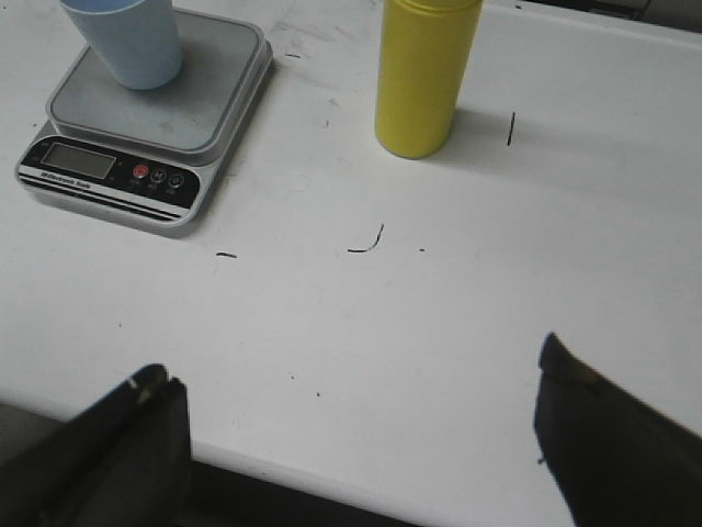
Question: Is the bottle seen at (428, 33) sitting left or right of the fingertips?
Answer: Right.

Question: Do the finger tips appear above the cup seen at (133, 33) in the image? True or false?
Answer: False.

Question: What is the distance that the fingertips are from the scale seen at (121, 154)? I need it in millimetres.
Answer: 369 millimetres.

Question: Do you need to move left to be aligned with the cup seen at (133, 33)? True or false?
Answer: True.

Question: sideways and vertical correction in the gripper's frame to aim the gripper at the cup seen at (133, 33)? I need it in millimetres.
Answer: It's 152 millimetres left and 79 millimetres up.

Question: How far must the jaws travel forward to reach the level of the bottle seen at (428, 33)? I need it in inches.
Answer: It's 10.3 inches.

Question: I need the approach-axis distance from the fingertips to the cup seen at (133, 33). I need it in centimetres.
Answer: Something like 30.2 centimetres.

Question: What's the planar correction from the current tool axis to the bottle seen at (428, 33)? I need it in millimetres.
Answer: Move 45 millimetres right and 79 millimetres up.

